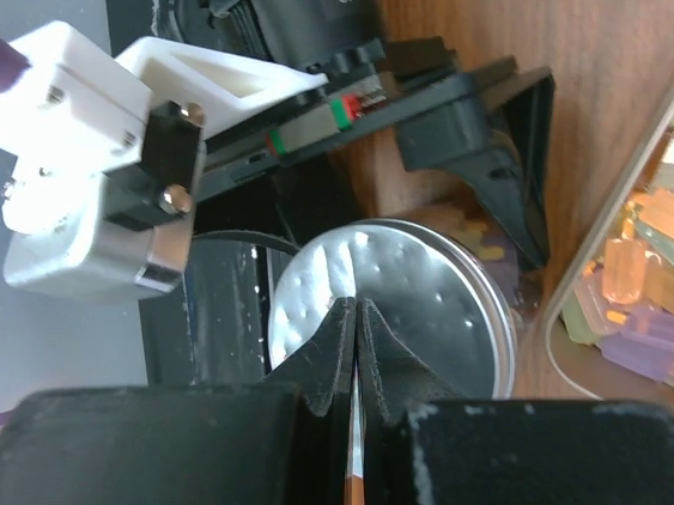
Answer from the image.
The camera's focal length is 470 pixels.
The camera depth at point [323, 391] is 0.078m.
Measured from the camera, point [517, 220] is 0.164m away.
A string stretched from point [103, 177] to point [517, 220] would measure 0.131m.
The distance between the camera and point [515, 244] comes out to 0.184m.
From the viewpoint of this photo, point [242, 235] is 0.197m away.
The distance between the camera and point [101, 216] comes out to 0.093m.
Point [103, 177] sits 0.093m from the camera.
Measured from the camera, point [538, 81] is 0.167m away.
